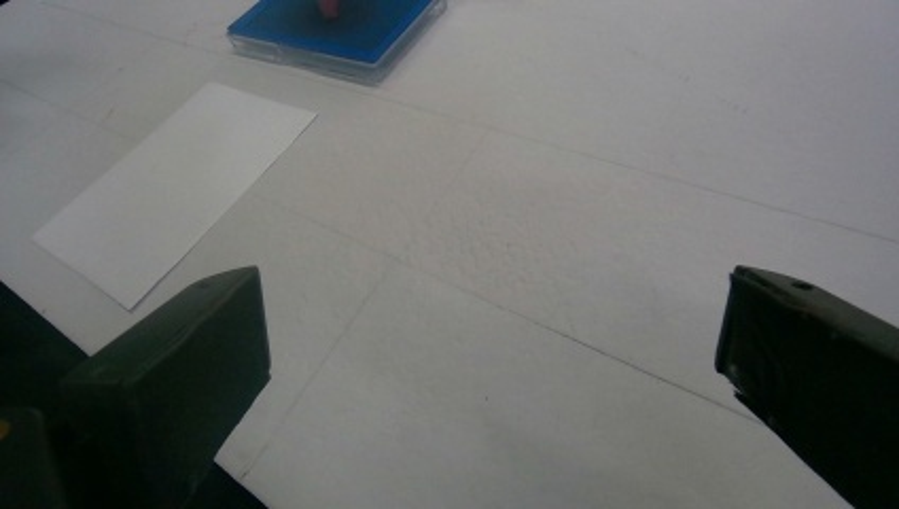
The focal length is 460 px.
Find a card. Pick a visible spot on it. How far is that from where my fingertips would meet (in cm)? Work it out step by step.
Where the fingertips would meet: at (485, 280), depth: about 11.2 cm
Card: at (177, 191), depth: about 26.8 cm
Forward = object depth - fingertip depth = 26.8 - 11.2 = 15.6 cm
Right of the fingertips: about -16.7 cm
Down from the fingertips: about -4.3 cm
Distance = sqrt(forward^2 + right^2 + down^2) = sqrt(15.6^2 + (-16.7)^2 + (-4.3)^2) = 23.3 cm
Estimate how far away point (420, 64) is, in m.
0.29
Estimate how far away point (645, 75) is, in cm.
25.4
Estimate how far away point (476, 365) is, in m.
0.18
